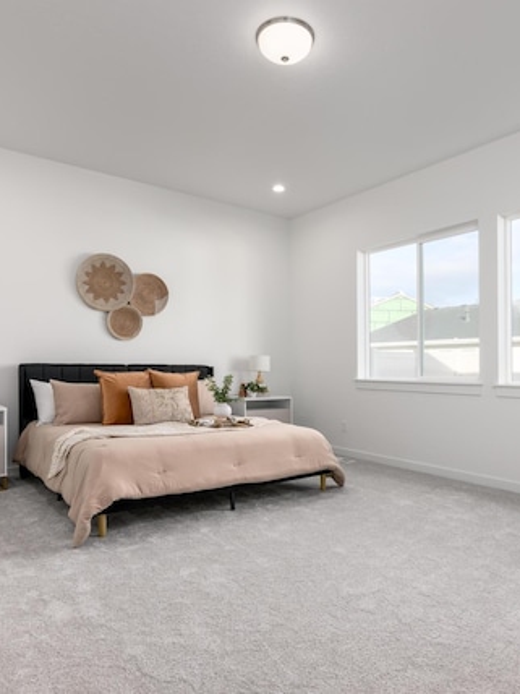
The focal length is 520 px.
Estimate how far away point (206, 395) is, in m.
5.020
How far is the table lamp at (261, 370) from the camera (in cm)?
580.9
